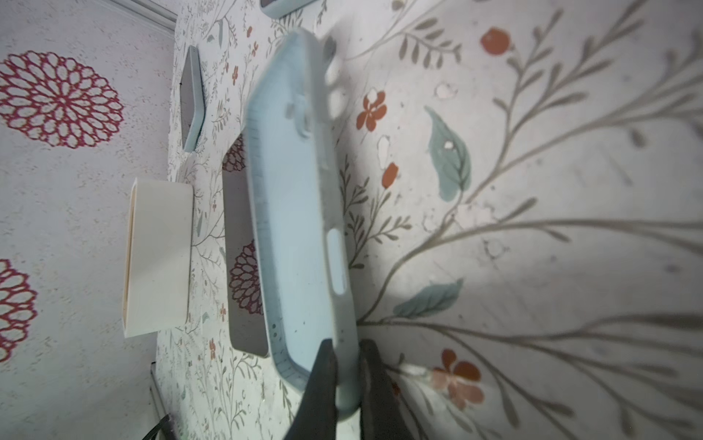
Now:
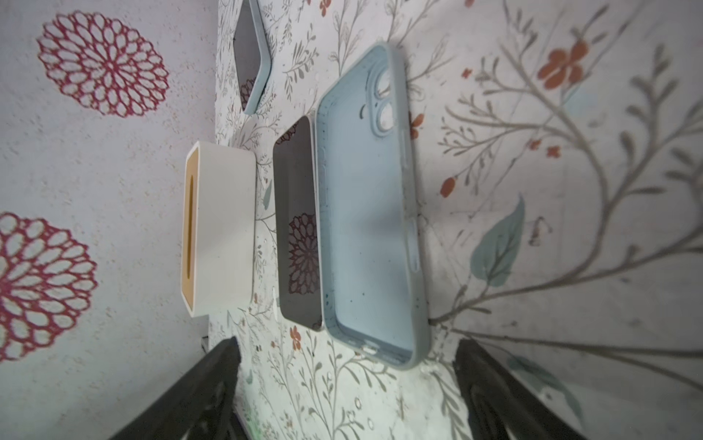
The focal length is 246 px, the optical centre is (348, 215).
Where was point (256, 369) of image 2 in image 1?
[188, 383]
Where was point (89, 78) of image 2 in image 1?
[39, 112]
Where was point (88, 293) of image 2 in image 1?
[26, 323]
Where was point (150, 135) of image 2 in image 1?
[102, 164]
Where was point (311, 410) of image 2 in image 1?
[219, 410]
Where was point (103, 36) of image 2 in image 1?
[56, 73]
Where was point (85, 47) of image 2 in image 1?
[36, 84]
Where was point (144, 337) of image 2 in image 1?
[86, 365]
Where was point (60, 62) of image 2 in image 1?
[9, 97]
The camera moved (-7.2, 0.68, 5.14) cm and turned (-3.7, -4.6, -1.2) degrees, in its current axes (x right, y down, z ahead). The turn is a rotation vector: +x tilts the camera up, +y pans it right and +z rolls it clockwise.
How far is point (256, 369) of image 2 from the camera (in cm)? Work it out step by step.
Same point in image 1: (188, 383)
Lens distortion: small, but non-square pixels can throw off triangulation
Depth by eye: about 27.8 cm
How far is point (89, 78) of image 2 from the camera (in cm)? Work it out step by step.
Same point in image 1: (39, 112)
Lens distortion: small, but non-square pixels can throw off triangulation
Depth by eye: about 43.6 cm
